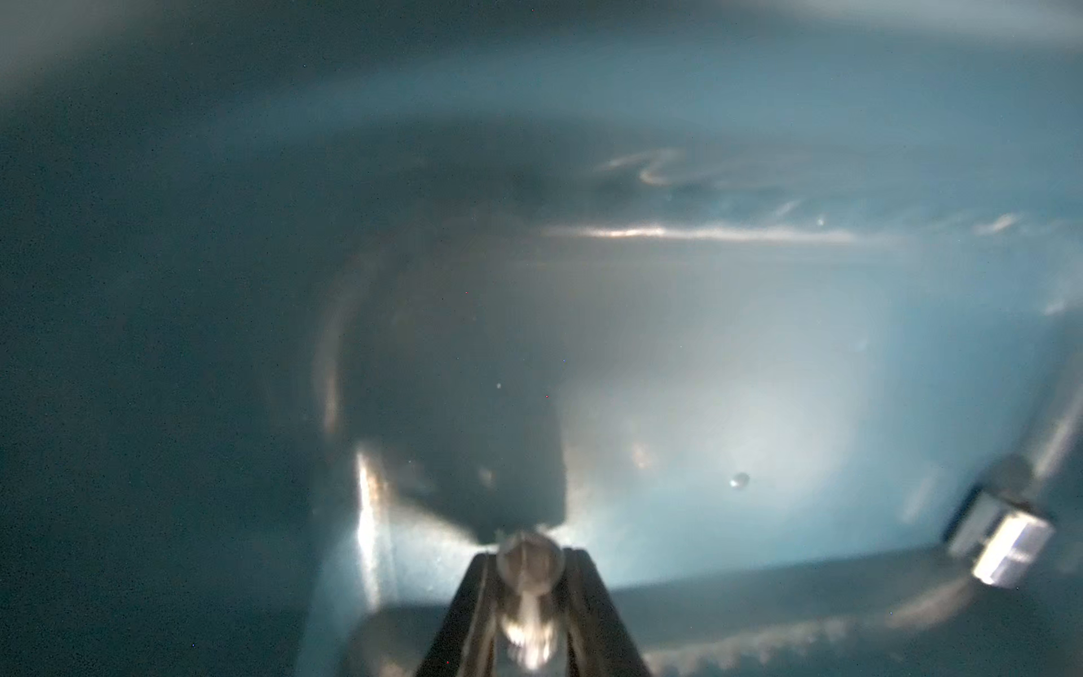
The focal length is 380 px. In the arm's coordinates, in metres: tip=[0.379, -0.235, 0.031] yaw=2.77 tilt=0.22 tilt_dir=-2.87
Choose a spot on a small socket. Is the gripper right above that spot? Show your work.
Small socket: at (528, 586)
Where the gripper would land: (535, 557)
Offset right in the picture ≈ -0.004 m
Offset up in the picture ≈ 0.006 m (as if seen from straight overhead; perspective puts the point's pixel below the landing spot)
Picture right, in the arm's axes = (cos(yaw), sin(yaw)) = (cos(2.77), sin(2.77)) = (-0.932, 0.363)
Picture up, in the arm's axes = (-sin(yaw), cos(yaw)) = (-0.363, -0.932)
Move = offset right × picture right + offset up × picture up = -0.004 × (-0.932, 0.363) + 0.006 × (-0.363, -0.932) = (0.002, -0.007) m
Target = tip + move = (0.379, -0.235) + (0.002, -0.007) = (0.381, -0.242) m
Distance to move = √(0.002² + (-0.007)²) = 0.007 m
Lined up (within 0.02 m)? 0.007 < 0.02, so yes
